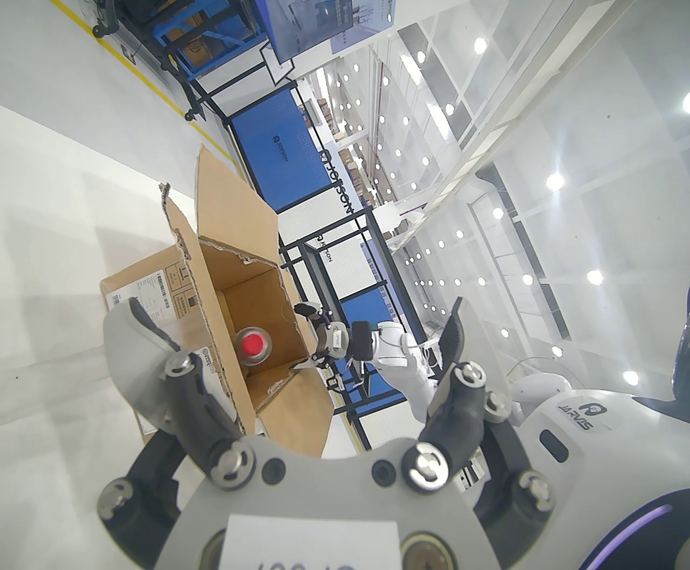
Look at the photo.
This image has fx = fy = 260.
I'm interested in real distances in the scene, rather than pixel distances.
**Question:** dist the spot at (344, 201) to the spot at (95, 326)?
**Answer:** Approximately 10.8 ft

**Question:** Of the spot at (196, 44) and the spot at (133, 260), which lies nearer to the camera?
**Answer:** The spot at (133, 260)

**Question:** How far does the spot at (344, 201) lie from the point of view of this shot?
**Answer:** Approximately 10.9 ft

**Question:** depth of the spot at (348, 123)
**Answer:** Approximately 17.7 ft

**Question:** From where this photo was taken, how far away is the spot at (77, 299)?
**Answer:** Approximately 1.0 ft

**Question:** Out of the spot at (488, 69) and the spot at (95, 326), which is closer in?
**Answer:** The spot at (95, 326)

